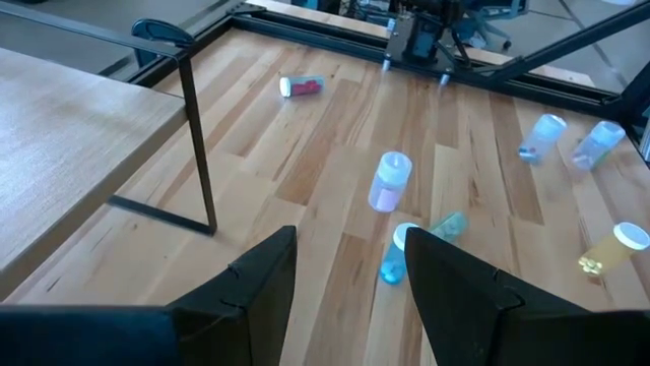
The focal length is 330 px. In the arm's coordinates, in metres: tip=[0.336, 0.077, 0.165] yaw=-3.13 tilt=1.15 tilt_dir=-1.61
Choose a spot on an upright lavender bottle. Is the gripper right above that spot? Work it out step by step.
Upright lavender bottle: pixel (389, 182)
Spot straight below the gripper: below the image
Error right in the image ≈ 0.066 m
Error up in the image ≈ 0.173 m
Image right, in the arm's axes = (cos(yaw), sin(yaw)) = (cos(-3.13), sin(-3.13)) = (-1.000, -0.012)
Image up, in the arm's axes = (-sin(yaw), cos(yaw)) = (0.012, -1.000)
Move = error right × image right + error up × image up = 0.066 × (-1.000, -0.012) + 0.173 × (0.012, -1.000) = (-0.064, -0.174) m
Target = tip + move = (0.336, 0.077) + (-0.064, -0.174) = (0.272, -0.097) m
Length of the move = √((-0.064)² + (-0.174)²) = 0.185 m
Lined up (within 0.02 m)? 0.185 ≥ 0.02, so no
